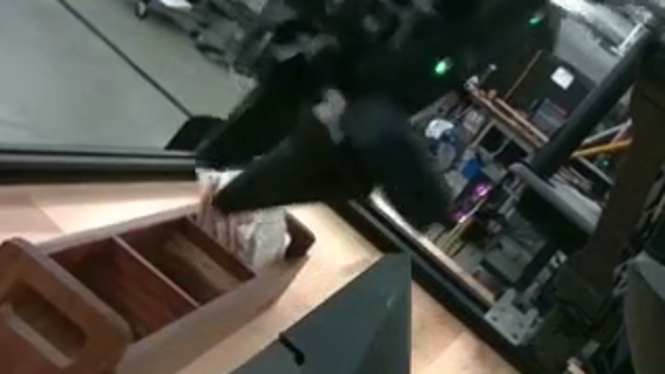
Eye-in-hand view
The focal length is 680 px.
Which is farther away in this picture, point (287, 113) or point (370, 233)?

Point (370, 233).

Estimate how far from the lens point (566, 343) is. Round it.

77 centimeters.

Determine whether point (659, 194) or point (470, 36) is closer to the camera.

Point (470, 36).

Distance of point (121, 358) from camera < 20 centimeters? Yes or no?

No.

